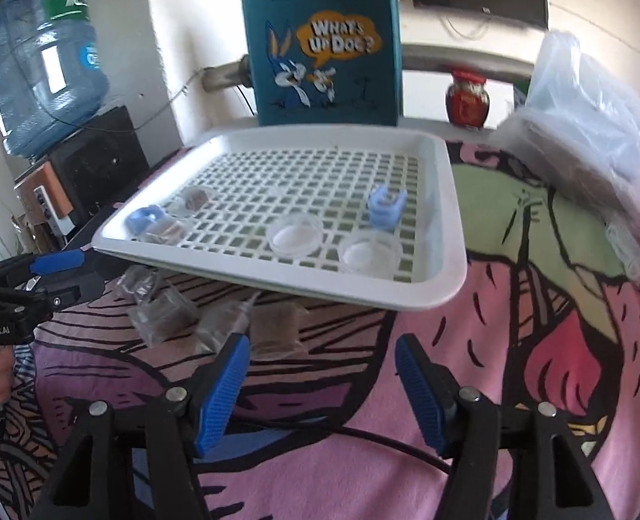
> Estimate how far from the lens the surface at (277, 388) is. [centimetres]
14 cm
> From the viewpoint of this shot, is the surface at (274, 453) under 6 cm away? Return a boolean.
false
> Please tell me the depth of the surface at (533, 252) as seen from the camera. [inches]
7 in
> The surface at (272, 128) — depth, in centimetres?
35 cm
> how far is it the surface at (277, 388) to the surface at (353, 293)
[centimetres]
6 cm
